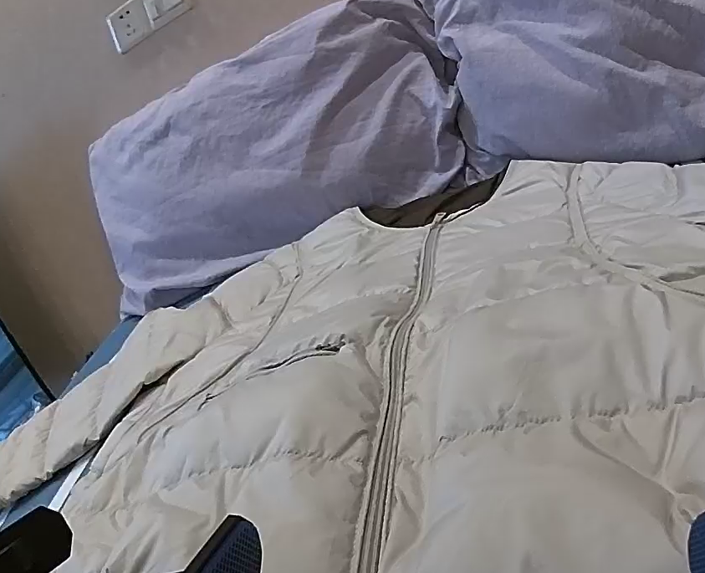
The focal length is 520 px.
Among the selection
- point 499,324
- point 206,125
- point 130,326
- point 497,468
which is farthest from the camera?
point 130,326

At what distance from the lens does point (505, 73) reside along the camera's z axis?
0.559m

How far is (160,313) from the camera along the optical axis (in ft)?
2.016

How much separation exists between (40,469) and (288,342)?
36.1 centimetres

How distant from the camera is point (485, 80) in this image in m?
0.577

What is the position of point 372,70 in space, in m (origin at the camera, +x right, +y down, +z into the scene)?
(0.014, -0.288, 0.647)

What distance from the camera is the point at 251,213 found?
703 mm

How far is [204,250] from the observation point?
746 mm

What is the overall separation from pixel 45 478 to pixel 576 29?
77.3 centimetres

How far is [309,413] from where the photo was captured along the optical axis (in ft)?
0.920

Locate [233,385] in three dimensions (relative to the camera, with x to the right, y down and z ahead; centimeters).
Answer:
(-8.7, 6.8, 36.1)

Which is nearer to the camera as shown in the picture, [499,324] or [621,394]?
[621,394]

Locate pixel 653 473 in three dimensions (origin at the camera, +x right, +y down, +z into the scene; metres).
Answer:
(0.122, 0.075, 0.174)

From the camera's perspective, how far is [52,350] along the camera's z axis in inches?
49.64

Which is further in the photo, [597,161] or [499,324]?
[597,161]

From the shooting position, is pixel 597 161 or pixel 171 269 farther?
pixel 171 269

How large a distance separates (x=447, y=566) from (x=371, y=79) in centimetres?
61.2

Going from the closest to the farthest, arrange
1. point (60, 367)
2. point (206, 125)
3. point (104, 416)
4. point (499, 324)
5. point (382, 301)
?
point (499, 324)
point (382, 301)
point (104, 416)
point (206, 125)
point (60, 367)

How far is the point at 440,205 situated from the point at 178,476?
420 millimetres

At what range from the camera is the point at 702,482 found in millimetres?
155

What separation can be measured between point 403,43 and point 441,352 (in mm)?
519

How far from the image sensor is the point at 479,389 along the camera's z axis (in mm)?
248

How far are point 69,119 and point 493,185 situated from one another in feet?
2.817
